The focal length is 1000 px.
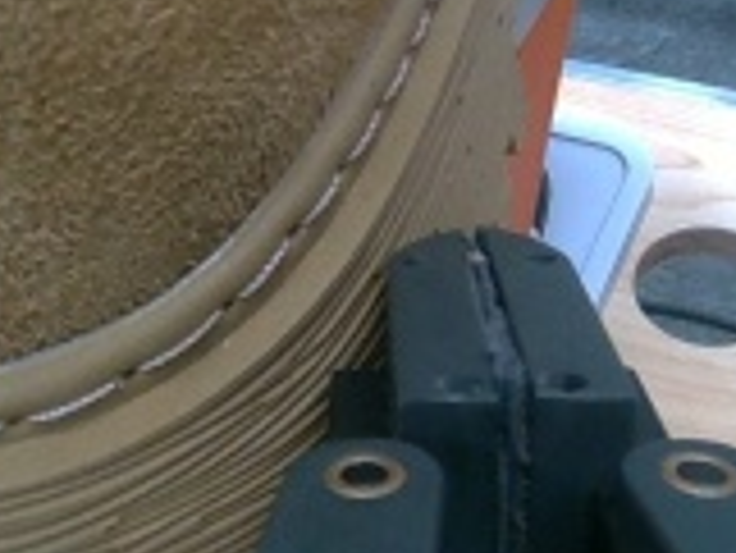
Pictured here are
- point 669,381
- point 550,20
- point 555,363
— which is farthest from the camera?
point 669,381

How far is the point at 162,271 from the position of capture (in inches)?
3.51

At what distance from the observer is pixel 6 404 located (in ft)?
0.292

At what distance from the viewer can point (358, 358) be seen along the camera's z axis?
10.3 cm

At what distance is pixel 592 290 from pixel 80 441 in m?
0.262

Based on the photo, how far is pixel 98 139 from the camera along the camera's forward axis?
0.321 feet

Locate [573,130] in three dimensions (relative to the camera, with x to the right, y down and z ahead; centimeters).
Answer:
(7.9, -5.6, 37.9)

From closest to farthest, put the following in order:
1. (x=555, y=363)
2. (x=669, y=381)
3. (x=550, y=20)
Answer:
(x=555, y=363) < (x=550, y=20) < (x=669, y=381)

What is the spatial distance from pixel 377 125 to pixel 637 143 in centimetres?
29.4

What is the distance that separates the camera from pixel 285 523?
0.066 m

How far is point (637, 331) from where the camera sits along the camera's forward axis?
33.2 centimetres

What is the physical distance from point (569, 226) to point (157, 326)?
277 millimetres

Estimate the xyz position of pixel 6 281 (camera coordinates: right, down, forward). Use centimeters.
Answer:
(-3.7, 0.0, 10.2)

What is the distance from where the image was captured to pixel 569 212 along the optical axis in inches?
13.95

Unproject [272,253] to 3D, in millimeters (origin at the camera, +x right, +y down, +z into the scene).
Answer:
(-9, -2, 93)

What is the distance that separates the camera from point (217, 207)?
0.089 m

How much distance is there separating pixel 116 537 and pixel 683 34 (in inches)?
52.55

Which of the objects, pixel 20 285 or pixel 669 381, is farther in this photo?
pixel 669 381

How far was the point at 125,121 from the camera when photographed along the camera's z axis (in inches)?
3.86

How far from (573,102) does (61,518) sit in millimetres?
338

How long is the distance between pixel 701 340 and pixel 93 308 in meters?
0.277
